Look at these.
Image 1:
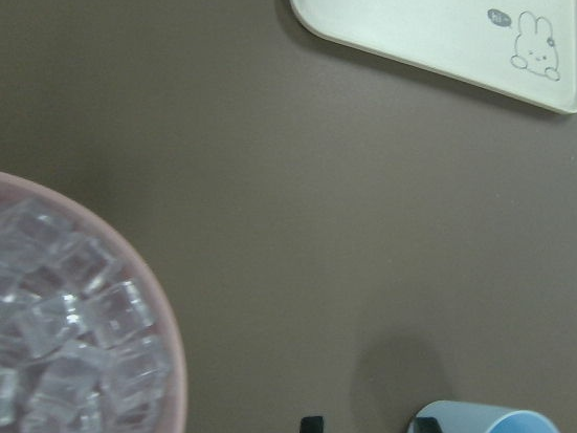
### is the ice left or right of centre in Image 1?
left

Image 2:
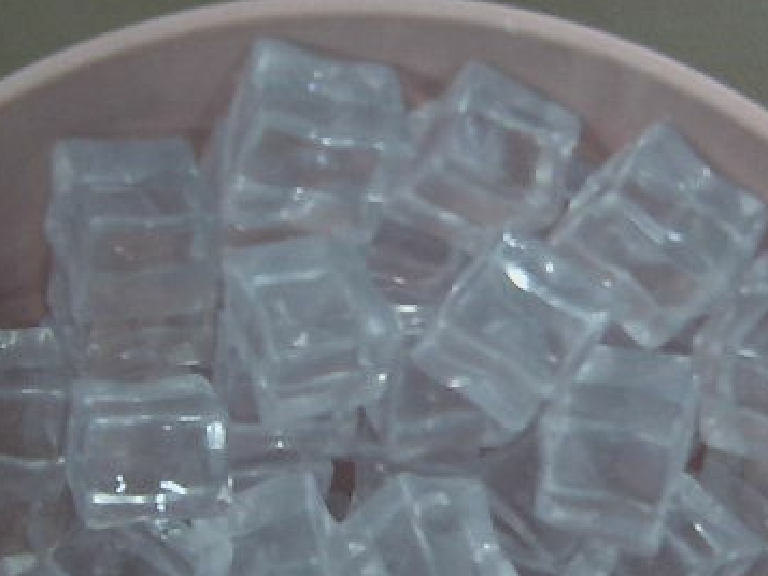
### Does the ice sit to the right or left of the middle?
right

